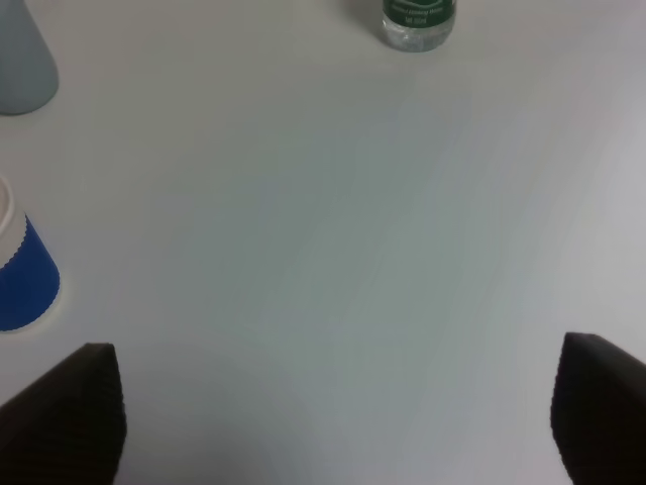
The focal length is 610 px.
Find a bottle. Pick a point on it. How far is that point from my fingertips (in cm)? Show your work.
Where the fingertips would meet: pixel (337, 395), depth ≈ 12.0 cm
Bottle: pixel (418, 25), depth ≈ 49.6 cm
Forward = object depth − fingertip depth = 49.6 − 12.0 = 37.6 cm
Right of the fingertips ≈ 7.2 cm
Down from the fingertips ≈ -20.3 cm
Total distance = √(forward² + right² + down²) = √(37.6² + 7.2² + (-20.3)²) = 43.3 cm
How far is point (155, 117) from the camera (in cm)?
47.2
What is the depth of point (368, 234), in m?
0.401
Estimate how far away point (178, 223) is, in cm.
40.8
